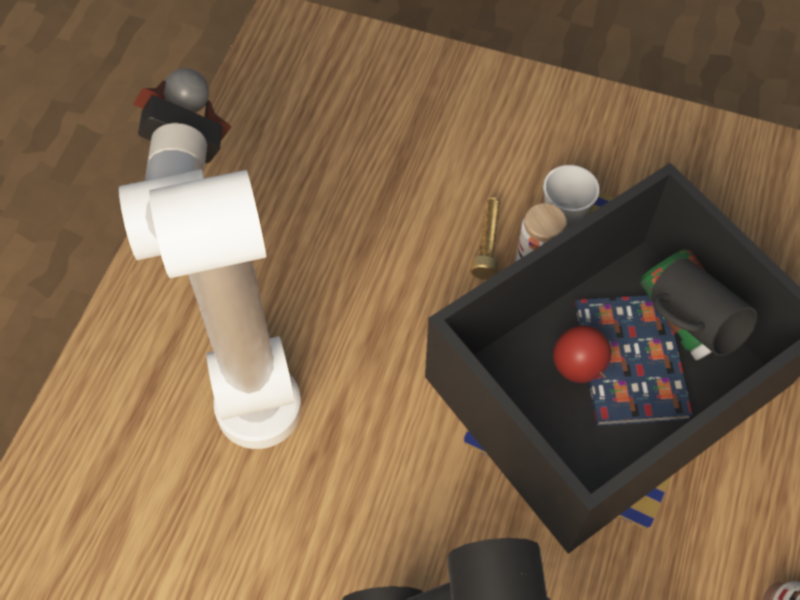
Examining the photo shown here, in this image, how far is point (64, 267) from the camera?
8.349 feet

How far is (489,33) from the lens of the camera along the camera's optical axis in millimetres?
2908

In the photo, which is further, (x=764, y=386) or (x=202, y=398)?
(x=202, y=398)

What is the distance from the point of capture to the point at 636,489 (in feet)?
4.26

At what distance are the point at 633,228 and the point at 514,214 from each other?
0.19 m

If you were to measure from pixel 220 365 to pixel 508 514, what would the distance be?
414 millimetres

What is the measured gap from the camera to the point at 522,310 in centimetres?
146.7

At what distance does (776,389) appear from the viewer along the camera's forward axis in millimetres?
1403

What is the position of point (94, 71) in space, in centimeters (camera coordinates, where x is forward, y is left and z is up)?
(283.7, 80.1, 59.9)

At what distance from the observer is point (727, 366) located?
4.833 ft

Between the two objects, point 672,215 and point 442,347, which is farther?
point 672,215

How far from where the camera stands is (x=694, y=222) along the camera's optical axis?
1.44 meters

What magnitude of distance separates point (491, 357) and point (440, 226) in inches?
8.90

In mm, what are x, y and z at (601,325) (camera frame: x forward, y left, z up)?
(1487, -277, -35)

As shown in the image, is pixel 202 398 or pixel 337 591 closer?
pixel 337 591

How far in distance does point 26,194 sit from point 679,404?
181.2 cm

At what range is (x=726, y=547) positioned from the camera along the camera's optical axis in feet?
4.45
